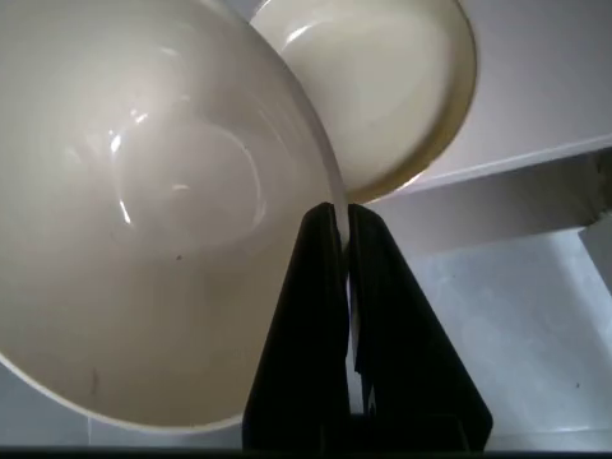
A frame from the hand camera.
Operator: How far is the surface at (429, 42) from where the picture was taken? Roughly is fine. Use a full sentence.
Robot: In this image, the depth of the surface at (429, 42) is roughly 29 centimeters.
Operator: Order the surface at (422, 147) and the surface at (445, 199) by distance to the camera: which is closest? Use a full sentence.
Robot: Of the surface at (422, 147) and the surface at (445, 199), nearest the camera position is the surface at (422, 147).
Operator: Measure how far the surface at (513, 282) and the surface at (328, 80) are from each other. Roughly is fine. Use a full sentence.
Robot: The distance from the surface at (513, 282) to the surface at (328, 80) is 44 centimeters.
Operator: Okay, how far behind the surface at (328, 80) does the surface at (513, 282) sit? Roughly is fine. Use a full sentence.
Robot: Compared with the surface at (328, 80), the surface at (513, 282) is farther from the lens by 29 centimeters.
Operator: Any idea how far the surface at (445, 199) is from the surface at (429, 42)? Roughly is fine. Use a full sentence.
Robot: The distance of the surface at (445, 199) from the surface at (429, 42) is about 28 centimeters.
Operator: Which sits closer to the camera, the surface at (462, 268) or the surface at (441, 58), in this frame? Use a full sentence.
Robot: Of the two, the surface at (462, 268) and the surface at (441, 58), the one nearest the camera is the surface at (441, 58).
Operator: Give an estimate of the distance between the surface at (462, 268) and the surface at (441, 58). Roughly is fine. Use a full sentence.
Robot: Measured in 3D, the distance from the surface at (462, 268) to the surface at (441, 58) is 40 centimeters.
